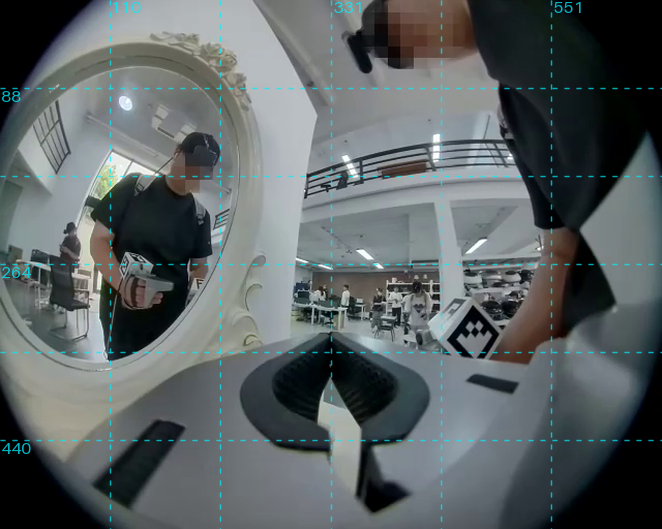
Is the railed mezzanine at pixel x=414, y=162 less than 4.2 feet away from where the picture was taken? no
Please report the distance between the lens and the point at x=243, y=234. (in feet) Somewhere near 0.9 feet.
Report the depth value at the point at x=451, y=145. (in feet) Depth: 7.7 feet.
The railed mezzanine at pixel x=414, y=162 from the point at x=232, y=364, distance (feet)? Straight line: 11.5 feet.
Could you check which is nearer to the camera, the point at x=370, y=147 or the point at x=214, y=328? The point at x=214, y=328 is in front.
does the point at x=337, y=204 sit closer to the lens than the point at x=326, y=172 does yes
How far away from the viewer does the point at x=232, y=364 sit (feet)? About 0.2 feet from the camera.
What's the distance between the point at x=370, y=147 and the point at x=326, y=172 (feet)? roughly 4.2 feet
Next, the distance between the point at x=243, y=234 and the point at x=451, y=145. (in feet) About 13.8 feet apart.
